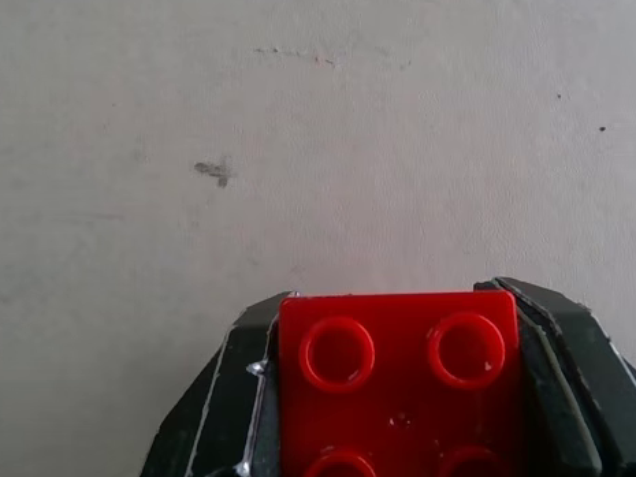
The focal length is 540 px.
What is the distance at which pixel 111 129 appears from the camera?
13.3 cm

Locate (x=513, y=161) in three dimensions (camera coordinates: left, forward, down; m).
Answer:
(-0.049, 0.133, -0.019)

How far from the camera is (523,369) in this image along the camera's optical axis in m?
0.068

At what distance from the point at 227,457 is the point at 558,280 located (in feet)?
0.307

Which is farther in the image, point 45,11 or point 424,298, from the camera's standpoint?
point 45,11

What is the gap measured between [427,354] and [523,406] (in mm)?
14

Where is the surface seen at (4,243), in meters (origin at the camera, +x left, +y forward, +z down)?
(0.070, 0.123, 0.001)

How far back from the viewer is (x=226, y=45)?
14.1cm

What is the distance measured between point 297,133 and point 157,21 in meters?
0.049

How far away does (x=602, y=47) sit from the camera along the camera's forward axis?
0.145 meters

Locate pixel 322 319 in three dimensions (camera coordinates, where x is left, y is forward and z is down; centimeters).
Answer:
(-0.1, 7.0, 1.0)

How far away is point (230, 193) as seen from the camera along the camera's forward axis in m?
0.128

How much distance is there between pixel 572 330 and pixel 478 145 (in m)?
0.076

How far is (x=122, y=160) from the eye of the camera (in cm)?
13.0

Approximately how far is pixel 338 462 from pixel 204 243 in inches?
2.76

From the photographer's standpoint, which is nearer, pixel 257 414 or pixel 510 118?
pixel 257 414

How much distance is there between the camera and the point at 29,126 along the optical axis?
132 mm

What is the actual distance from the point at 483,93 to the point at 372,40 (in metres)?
0.032

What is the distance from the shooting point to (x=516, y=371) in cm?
6.8

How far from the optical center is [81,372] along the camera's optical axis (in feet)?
0.372
